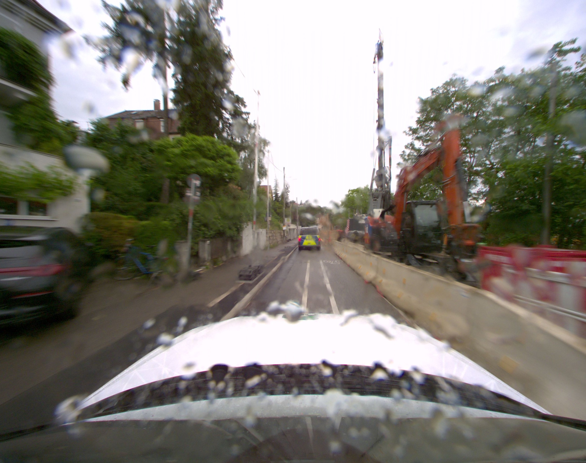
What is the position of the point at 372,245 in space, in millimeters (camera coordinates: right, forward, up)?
(2956, 8614, -607)

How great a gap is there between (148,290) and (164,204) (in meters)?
7.90

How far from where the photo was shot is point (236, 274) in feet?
24.1

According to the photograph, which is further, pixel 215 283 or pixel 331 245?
pixel 331 245

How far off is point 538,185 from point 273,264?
1557cm

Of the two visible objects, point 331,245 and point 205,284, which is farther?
point 331,245

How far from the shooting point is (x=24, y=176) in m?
5.82

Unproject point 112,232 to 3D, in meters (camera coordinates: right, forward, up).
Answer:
(-5.50, 6.53, -0.08)

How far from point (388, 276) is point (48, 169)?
994 centimetres

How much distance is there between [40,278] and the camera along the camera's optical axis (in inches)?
112

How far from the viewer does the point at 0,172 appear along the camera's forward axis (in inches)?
217

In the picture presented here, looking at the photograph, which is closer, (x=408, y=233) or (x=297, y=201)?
(x=408, y=233)

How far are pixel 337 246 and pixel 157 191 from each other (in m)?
11.3

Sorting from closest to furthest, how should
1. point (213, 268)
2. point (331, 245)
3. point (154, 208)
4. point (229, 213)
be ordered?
point (213, 268) < point (229, 213) < point (154, 208) < point (331, 245)

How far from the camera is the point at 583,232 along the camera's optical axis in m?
9.60

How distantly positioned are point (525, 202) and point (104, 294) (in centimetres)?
1871

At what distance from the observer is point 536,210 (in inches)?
489

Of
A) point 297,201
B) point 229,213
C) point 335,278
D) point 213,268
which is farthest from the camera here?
point 297,201

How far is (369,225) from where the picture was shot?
9.03 metres

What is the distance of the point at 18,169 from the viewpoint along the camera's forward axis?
5.83m

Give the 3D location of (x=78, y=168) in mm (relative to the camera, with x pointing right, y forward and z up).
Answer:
(-7038, 7064, 1967)

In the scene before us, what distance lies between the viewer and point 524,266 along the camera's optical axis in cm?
289

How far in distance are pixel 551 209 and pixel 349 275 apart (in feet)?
45.2
